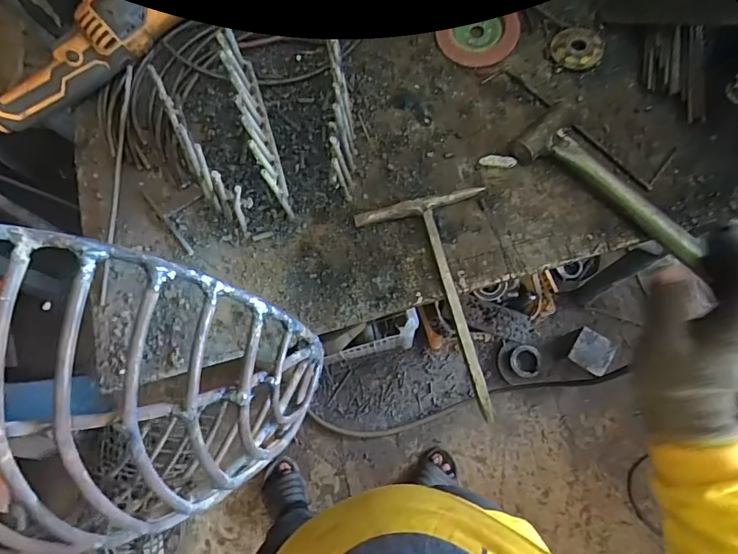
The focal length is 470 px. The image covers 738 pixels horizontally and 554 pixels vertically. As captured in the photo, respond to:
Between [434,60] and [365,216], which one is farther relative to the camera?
[434,60]

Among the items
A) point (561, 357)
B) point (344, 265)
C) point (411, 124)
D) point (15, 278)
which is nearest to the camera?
point (15, 278)

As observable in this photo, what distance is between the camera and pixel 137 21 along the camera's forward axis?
48.1cm

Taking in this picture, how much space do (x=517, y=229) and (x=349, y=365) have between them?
0.883m

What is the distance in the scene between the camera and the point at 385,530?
0.307 metres

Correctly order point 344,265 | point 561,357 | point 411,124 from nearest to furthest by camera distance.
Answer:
point 344,265
point 411,124
point 561,357

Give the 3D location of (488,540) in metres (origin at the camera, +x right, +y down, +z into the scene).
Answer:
(0.079, 0.173, 0.305)

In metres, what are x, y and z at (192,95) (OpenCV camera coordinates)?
(-0.191, -0.196, 0.516)

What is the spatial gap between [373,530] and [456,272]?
0.774 feet

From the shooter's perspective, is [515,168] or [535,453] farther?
[535,453]

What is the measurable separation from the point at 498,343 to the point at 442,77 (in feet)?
2.840

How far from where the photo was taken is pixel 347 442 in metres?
1.236

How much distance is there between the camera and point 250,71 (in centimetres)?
45.7

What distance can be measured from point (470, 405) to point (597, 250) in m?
0.851

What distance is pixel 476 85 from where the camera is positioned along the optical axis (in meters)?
0.515

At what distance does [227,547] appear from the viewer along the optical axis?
45.92 inches

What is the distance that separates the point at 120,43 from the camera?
48.4 centimetres

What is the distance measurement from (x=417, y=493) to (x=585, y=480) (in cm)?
102.2

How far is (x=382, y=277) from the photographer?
1.463 ft

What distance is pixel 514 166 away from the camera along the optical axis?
0.484 metres

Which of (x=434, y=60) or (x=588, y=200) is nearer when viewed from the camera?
(x=588, y=200)

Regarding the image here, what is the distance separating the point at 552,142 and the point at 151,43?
1.409ft

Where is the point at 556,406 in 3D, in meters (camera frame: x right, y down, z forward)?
(0.497, 0.344, 1.225)
